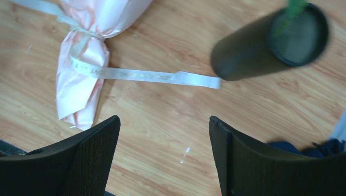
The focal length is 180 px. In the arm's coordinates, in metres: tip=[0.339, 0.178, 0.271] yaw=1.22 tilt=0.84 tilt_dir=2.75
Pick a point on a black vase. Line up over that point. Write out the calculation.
Black vase: at (261, 45)
Where the gripper would land: (163, 102)
Offset right in the picture ≈ 0.115 m
Offset up in the picture ≈ 0.079 m
Picture right, in the arm's axes = (cos(yaw), sin(yaw)) = (cos(1.22), sin(1.22)) = (0.344, 0.939)
Picture up, in the arm's axes = (-sin(yaw), cos(yaw)) = (-0.939, 0.344)
Move = offset right · picture right + offset up · picture up = 0.115 · (0.344, 0.939) + 0.079 · (-0.939, 0.344) = (-0.035, 0.135) m
Goal = tip + move = (0.339, 0.178) + (-0.035, 0.135) = (0.304, 0.313) m
Distance to move = √((-0.035)² + 0.135²) = 0.139 m
Lined up already (within 0.02 m)? 0.139 ≥ 0.02, so no
